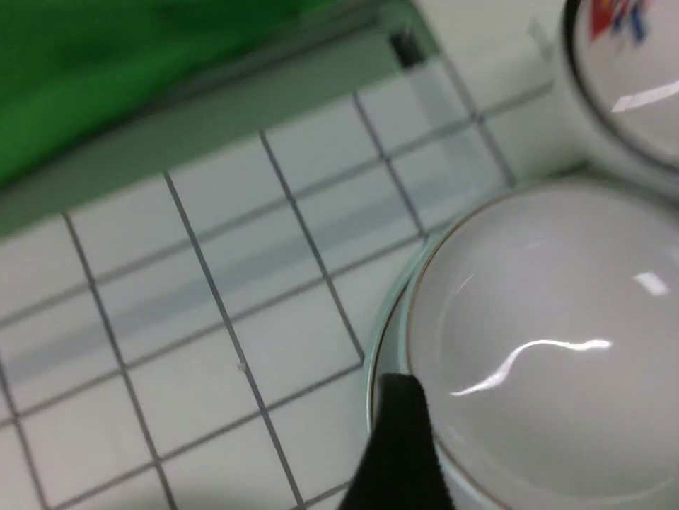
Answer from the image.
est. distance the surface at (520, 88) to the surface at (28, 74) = 203 millimeters
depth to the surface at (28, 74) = 251 millimeters
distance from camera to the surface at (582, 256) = 257 millimeters
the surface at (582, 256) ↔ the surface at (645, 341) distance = 40 millimeters
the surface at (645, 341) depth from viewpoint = 255 millimeters
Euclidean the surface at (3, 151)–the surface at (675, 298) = 274 millimeters
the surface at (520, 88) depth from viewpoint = 280 millimeters
